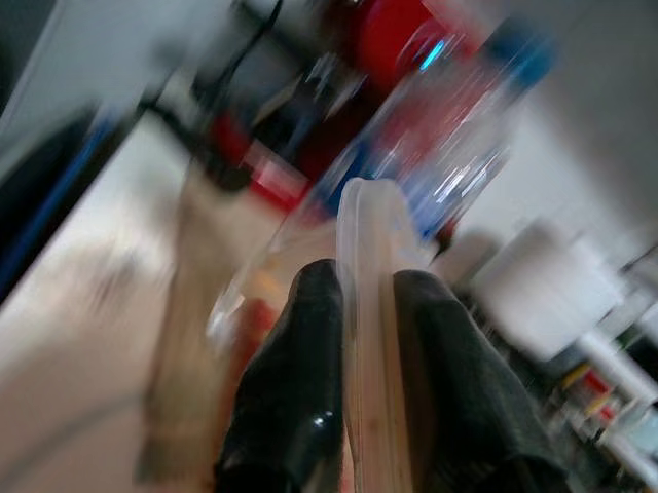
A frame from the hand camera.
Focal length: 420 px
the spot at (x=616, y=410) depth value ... 33 in
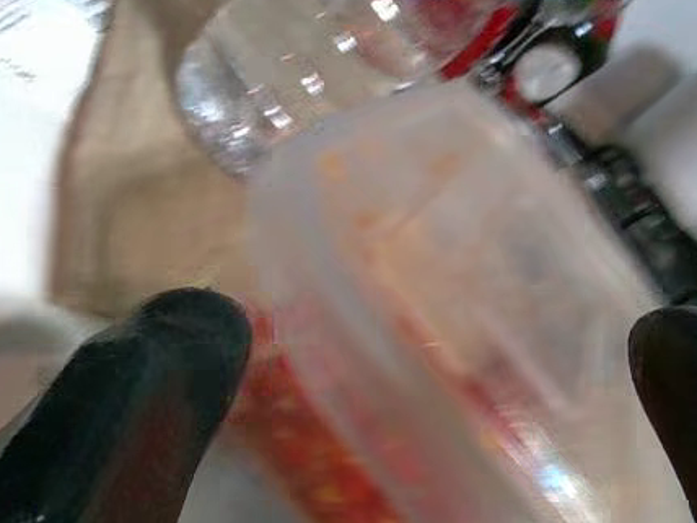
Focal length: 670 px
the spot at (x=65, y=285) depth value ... 6 in
